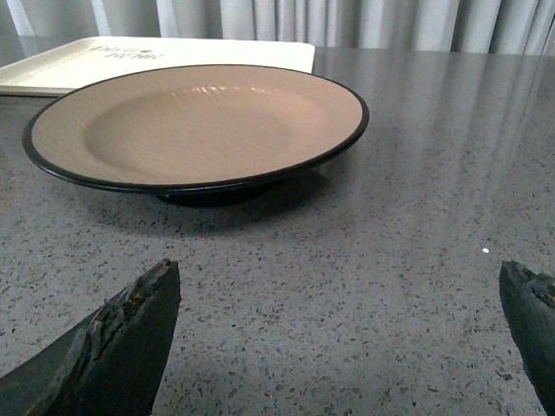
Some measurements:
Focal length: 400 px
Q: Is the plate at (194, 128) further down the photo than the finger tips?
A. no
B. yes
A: A.
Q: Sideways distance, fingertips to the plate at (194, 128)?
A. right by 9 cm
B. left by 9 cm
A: B.
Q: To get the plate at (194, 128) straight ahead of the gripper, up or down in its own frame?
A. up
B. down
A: B.
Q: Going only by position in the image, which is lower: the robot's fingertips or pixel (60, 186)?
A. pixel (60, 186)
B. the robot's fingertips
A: B.
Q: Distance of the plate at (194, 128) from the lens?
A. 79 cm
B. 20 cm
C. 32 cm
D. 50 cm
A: C.
